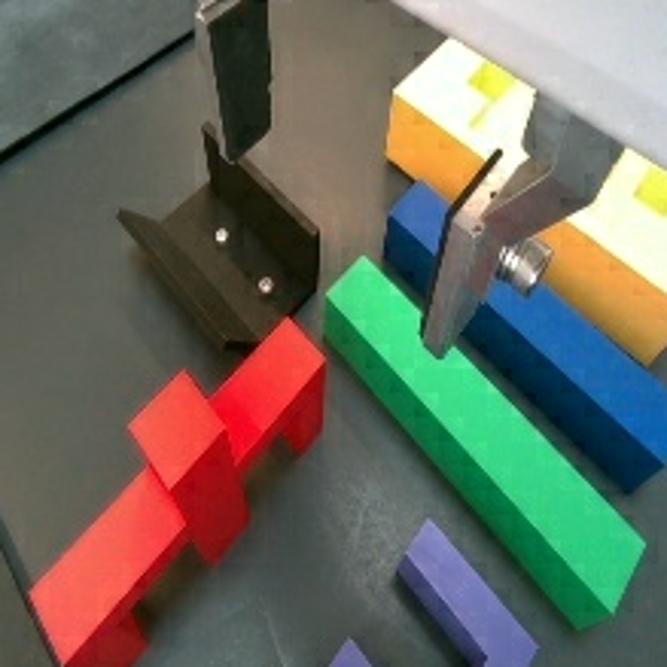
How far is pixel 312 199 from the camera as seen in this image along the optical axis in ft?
1.28

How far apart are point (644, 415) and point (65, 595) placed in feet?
1.02

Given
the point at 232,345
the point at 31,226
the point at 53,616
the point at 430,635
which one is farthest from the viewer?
the point at 31,226

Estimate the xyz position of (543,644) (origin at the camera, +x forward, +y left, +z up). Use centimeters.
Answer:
(26.4, -11.4, -12.6)

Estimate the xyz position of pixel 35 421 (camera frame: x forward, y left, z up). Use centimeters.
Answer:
(29.8, 19.4, -4.3)

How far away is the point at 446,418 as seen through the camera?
27.6 centimetres

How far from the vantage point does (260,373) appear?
0.25 meters

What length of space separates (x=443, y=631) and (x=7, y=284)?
13.67 inches

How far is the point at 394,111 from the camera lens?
37.9cm

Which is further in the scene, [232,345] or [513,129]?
[513,129]

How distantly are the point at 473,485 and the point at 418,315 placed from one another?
83mm

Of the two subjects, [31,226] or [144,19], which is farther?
[144,19]

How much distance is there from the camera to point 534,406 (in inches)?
12.71

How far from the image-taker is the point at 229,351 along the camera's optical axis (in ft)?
0.97

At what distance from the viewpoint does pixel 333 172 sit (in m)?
0.41

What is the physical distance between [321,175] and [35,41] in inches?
12.07

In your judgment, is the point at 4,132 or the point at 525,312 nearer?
the point at 525,312

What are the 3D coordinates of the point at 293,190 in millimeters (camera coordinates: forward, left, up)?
(395, 33, 90)

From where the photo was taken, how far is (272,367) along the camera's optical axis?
24.9cm

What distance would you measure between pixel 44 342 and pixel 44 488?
0.08 meters

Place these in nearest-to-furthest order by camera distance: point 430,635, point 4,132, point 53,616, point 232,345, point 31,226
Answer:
point 53,616, point 430,635, point 232,345, point 31,226, point 4,132

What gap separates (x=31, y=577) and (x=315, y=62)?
1.317ft

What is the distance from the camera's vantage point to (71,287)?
0.34m
